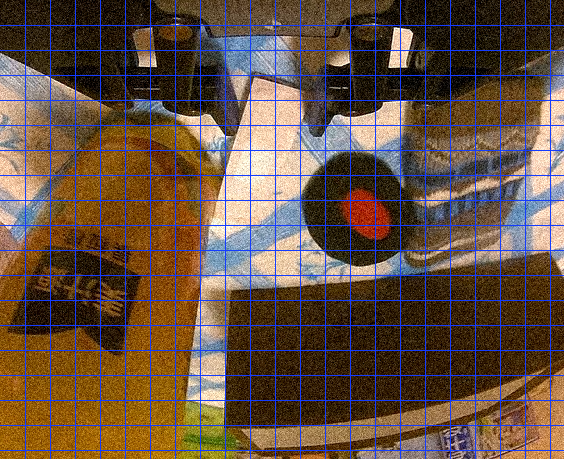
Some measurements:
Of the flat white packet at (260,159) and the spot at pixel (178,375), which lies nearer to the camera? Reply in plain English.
Between the spot at pixel (178,375) and the flat white packet at (260,159), the nearer to the camera turns out to be the spot at pixel (178,375).
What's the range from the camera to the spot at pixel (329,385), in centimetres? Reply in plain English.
The spot at pixel (329,385) appears at a camera distance of 21.2 cm.
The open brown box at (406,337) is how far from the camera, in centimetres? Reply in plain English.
The z-distance from the camera to the open brown box at (406,337) is 23.2 cm.
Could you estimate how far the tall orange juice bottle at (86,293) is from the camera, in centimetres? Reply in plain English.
The tall orange juice bottle at (86,293) has a depth from the camera of 8.5 cm.
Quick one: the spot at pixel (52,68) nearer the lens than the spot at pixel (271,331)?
Yes
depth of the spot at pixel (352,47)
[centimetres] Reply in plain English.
The camera's distance to the spot at pixel (352,47) comes out to 6.6 cm.
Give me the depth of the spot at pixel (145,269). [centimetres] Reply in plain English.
The distance between the lens and the spot at pixel (145,269) is 10.5 cm.
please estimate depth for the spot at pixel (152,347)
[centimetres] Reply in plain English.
The spot at pixel (152,347) lies at roughly 9.3 cm from the camera.
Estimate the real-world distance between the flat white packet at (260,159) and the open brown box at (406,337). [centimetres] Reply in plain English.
A string stretched from the flat white packet at (260,159) to the open brown box at (406,337) would measure 17.3 cm.
